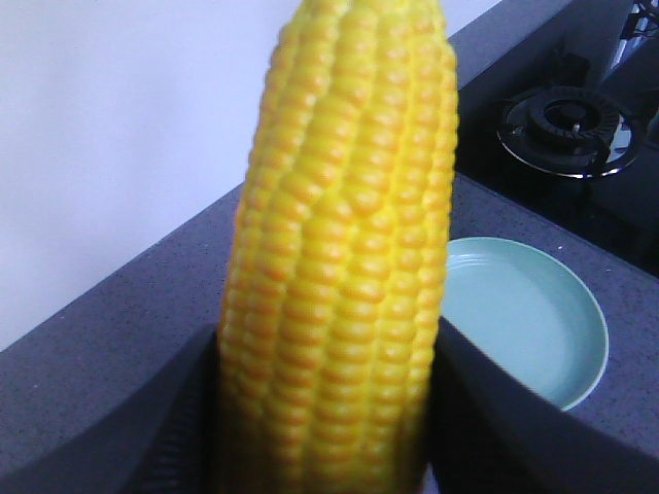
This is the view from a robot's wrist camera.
* **depth to pixel (95, 66):** 47.6 cm
* **pixel (256, 128) camera distance:** 10.2 cm
* **pixel (396, 420) distance to camera:** 7.6 cm
* **pixel (654, 51) z distance from camera:** 80.7 cm
* **Euclidean distance pixel (654, 51) to pixel (536, 214):** 43.1 cm
* **camera-nearest of pixel (536, 214) and pixel (467, 400):** Pixel (467, 400)
* **pixel (627, 210) depth (from camera):** 59.7 cm
